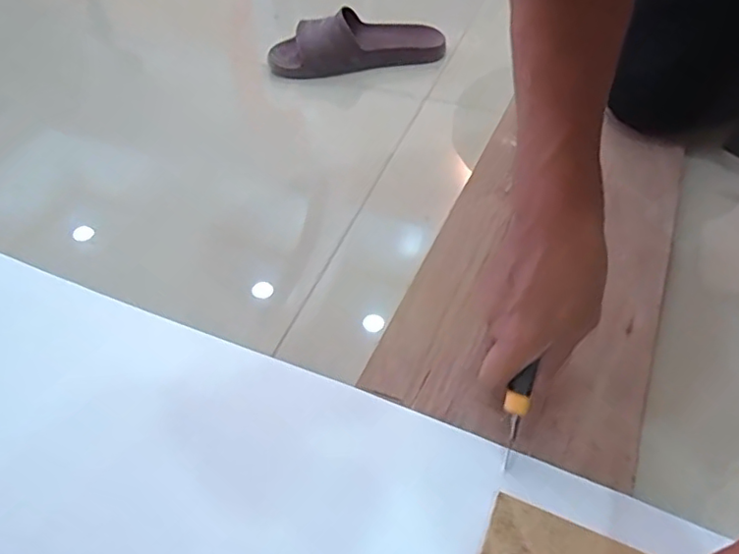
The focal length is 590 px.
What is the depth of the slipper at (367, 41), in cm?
79.6
